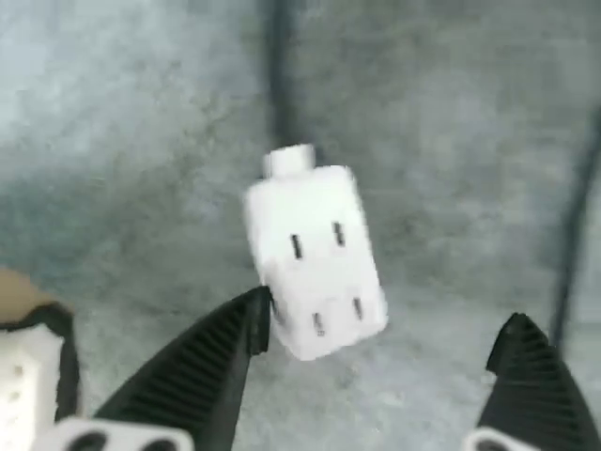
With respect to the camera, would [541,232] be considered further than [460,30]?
Yes

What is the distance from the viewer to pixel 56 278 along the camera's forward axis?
5.45 inches

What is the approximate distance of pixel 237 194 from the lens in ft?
0.419

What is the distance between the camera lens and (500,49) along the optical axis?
11.1cm

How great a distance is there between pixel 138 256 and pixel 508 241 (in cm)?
11.8

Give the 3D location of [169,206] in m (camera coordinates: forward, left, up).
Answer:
(0.129, 0.043, 0.006)

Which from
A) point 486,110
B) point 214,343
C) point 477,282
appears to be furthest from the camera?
point 477,282

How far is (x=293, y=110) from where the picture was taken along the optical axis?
0.118 meters

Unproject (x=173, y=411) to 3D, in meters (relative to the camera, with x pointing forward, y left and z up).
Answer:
(0.081, 0.026, -0.035)

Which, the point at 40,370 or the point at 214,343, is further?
the point at 40,370

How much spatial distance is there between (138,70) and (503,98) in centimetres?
9.9

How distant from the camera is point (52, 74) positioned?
113 millimetres

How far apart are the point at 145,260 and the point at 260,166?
5.0 cm

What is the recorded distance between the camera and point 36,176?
4.87 inches

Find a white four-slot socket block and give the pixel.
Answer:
(320, 253)

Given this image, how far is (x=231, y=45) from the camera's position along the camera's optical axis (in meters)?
0.111

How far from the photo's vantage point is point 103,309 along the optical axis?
144 millimetres

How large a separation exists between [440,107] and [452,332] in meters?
0.078
